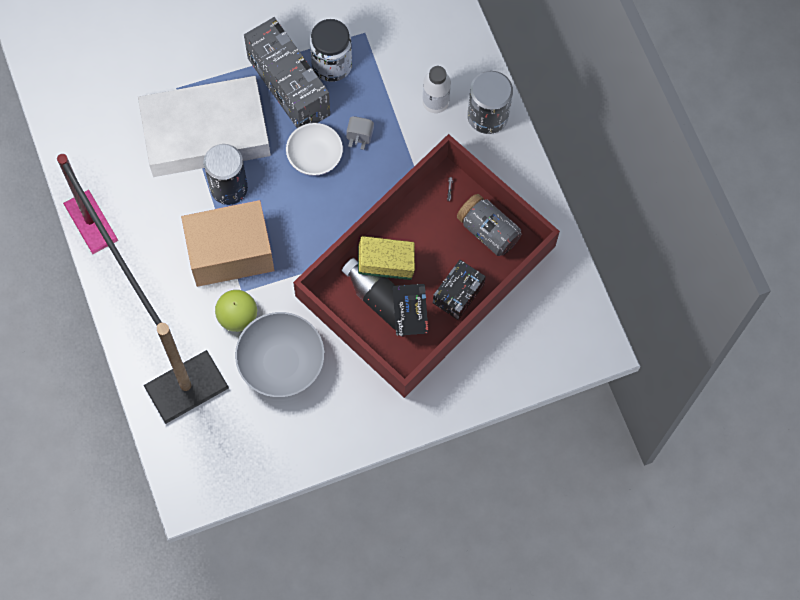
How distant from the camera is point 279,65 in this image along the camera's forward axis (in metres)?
2.86

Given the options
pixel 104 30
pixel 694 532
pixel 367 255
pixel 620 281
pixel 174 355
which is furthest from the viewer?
pixel 694 532

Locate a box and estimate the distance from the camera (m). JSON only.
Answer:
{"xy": [202, 124], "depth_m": 2.867}

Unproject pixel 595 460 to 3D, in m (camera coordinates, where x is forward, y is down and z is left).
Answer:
(3.710, 0.362, -0.441)

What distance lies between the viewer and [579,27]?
3030mm

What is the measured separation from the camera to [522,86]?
3.59 m

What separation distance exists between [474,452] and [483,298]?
95.3cm

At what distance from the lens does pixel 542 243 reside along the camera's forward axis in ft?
9.12

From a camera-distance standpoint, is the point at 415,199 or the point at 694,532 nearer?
the point at 415,199

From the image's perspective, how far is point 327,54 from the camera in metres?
2.86

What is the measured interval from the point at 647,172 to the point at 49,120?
1070 millimetres

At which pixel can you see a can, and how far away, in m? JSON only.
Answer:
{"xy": [489, 102], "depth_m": 2.826}

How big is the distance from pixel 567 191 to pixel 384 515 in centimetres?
82.6

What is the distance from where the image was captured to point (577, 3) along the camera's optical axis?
299.0 centimetres

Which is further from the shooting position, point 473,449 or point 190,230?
point 473,449

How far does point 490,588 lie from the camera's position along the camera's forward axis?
142.28 inches

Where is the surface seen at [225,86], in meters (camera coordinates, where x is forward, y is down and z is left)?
(2.891, -0.376, 0.307)

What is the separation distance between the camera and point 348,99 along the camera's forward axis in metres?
2.95

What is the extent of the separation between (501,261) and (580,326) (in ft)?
0.58
